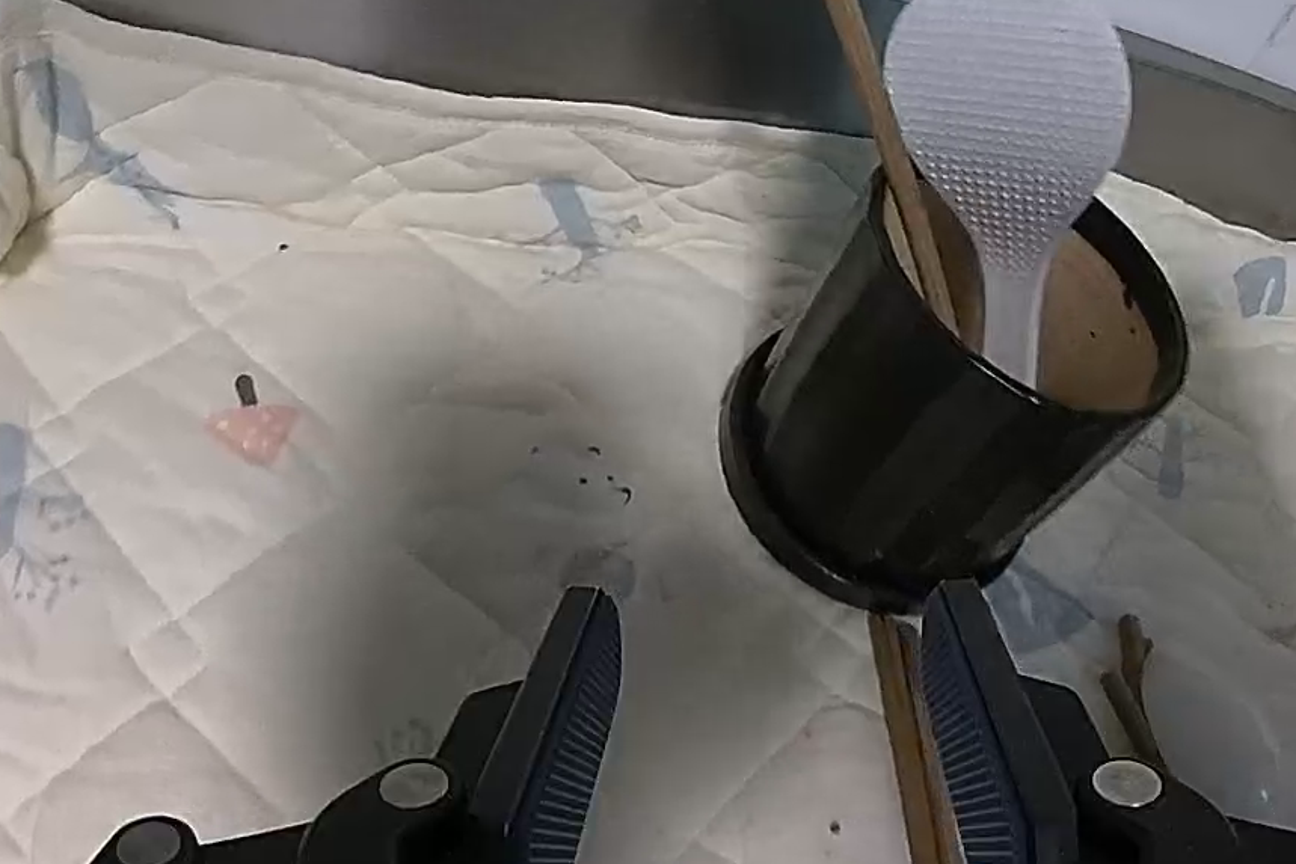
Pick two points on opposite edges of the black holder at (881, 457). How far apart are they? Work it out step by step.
Real size ~ 9.1 cm
Edges: (828, 271), (1062, 502)
Size in the image = sqrt((1062 - 828)**2 + (502 - 271)**2) = 329 px
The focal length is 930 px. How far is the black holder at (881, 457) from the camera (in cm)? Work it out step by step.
Depth = focal length * real size / size in the image = 930 * 9.1 / 329 = 25.7 cm
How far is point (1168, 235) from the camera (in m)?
0.43
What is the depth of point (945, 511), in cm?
25.1
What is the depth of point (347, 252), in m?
0.30
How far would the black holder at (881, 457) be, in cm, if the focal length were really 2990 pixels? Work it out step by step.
Depth = focal length * real size / size in the image = 2990 * 9.1 / 329 = 82.7 cm
